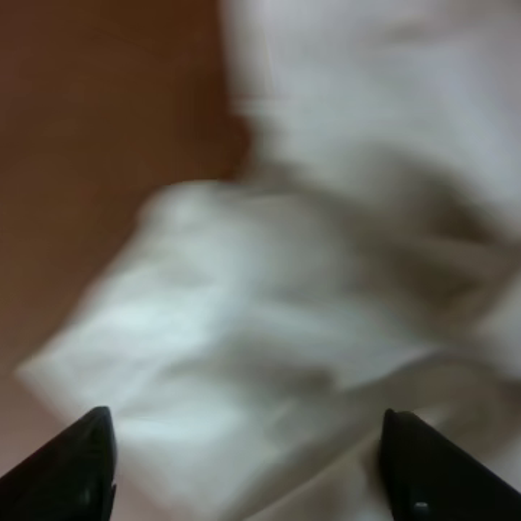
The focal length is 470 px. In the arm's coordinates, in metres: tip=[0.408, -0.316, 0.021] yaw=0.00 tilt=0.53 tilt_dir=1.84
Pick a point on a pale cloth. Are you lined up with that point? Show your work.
Pale cloth: pixel (452, 267)
Going straight down, the gripper lands at: (274, 403)
Offset right in the picture ≈ 0.043 m
Offset up in the picture ≈ 0.035 m
Picture right, in the arm's axes = (cos(yaw), sin(yaw)) = (cos(0.00), sin(0.00)) = (1.000, 0.000)
Picture up, in the arm's axes = (-sin(yaw), cos(yaw)) = (0.000, 1.000)
Move = offset right * picture right + offset up * picture up = 0.043 * (1.000, 0.000) + 0.035 * (0.000, 1.000) = (0.043, 0.035) m
New position = tip + move = (0.408, -0.316) + (0.043, 0.035) = (0.451, -0.281) m
Length of the move = sqrt(0.043^2 + 0.035^2) = 0.055 m
Lined up (within 0.02 m)? 0.055 >= 0.02, so no
